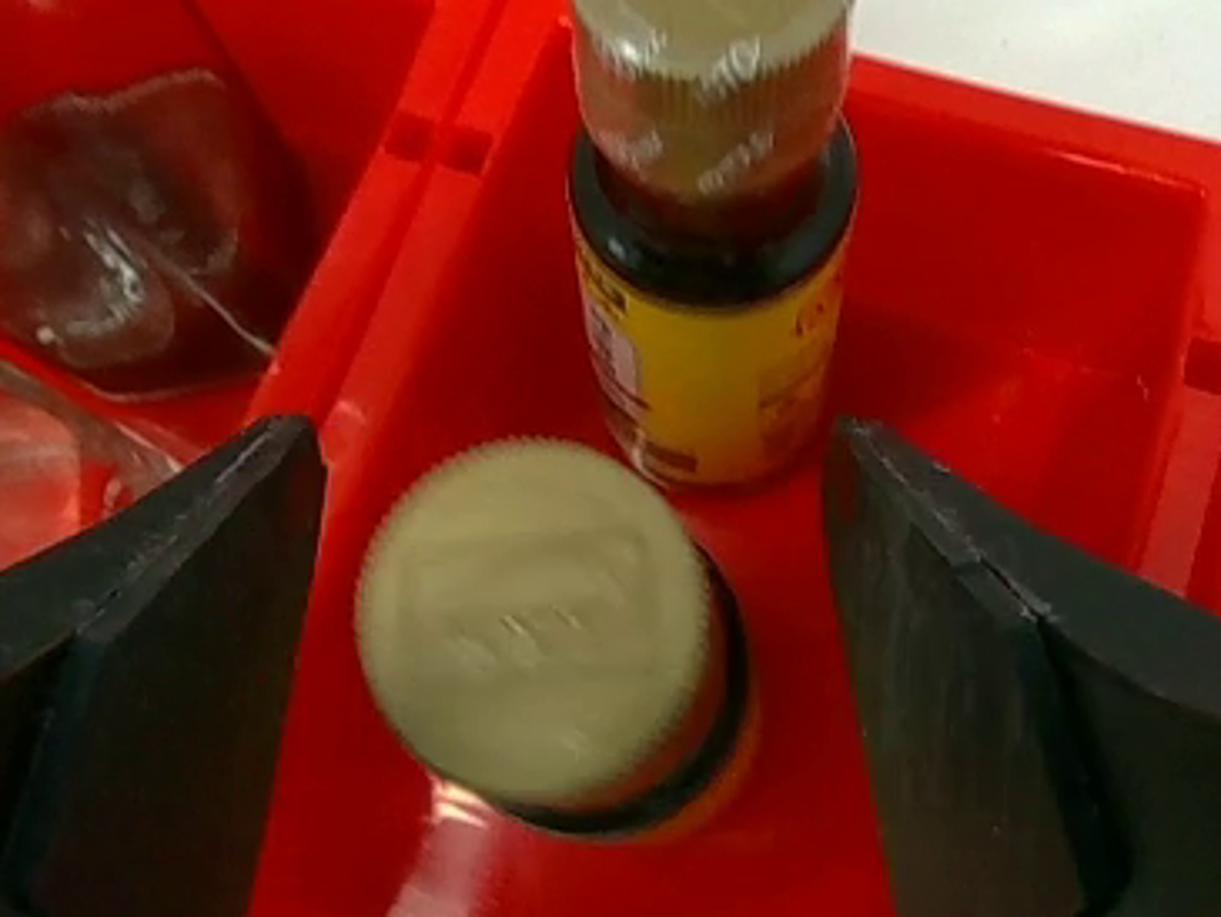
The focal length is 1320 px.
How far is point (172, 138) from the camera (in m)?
0.223
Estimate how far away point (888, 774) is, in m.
0.122
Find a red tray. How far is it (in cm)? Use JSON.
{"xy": [1055, 266], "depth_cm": 21.1}
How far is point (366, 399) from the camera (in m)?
0.188
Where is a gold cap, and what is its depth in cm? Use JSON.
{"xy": [533, 587], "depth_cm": 10.2}
